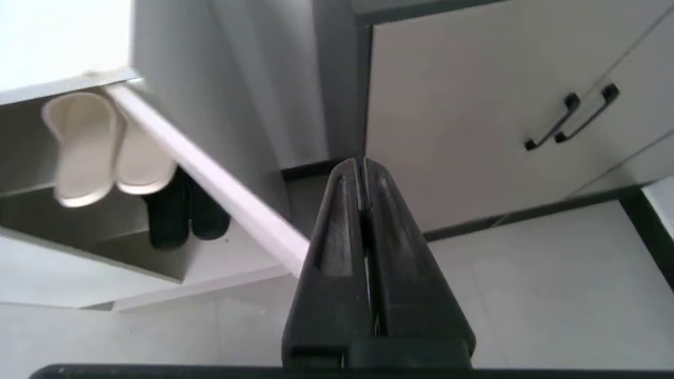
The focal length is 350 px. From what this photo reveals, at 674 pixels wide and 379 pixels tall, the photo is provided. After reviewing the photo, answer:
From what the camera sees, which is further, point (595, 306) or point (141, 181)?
point (595, 306)

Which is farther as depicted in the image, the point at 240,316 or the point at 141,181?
the point at 240,316

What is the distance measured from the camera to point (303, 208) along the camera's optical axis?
1.102 m

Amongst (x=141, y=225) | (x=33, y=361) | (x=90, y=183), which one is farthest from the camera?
(x=33, y=361)

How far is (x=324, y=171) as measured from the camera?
1.112 metres

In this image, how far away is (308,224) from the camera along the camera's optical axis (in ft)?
3.519

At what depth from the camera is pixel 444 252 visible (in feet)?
3.376

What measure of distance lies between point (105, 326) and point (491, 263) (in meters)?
1.165

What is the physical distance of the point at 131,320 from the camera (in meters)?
1.017

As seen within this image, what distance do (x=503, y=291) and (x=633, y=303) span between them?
0.357 m

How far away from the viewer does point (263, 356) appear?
3.161 ft

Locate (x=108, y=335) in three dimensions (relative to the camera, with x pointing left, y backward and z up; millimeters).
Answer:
(670, -1009, -438)

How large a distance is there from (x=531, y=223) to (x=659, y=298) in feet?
1.272

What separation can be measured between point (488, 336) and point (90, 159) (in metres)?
1.015

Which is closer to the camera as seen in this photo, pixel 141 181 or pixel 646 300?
pixel 141 181

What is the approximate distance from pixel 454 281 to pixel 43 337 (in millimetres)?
1235

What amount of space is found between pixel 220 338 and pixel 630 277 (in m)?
1.199

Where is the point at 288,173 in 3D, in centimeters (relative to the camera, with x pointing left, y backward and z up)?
(14.8, -108.5, 4.6)

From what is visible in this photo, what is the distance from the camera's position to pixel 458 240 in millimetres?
1043

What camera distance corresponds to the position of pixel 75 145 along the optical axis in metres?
0.455

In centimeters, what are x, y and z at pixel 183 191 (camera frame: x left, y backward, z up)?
(31.4, -71.3, -0.7)

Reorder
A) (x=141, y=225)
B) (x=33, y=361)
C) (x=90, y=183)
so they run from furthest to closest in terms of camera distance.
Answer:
1. (x=33, y=361)
2. (x=141, y=225)
3. (x=90, y=183)

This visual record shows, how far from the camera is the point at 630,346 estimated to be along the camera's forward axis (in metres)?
0.934
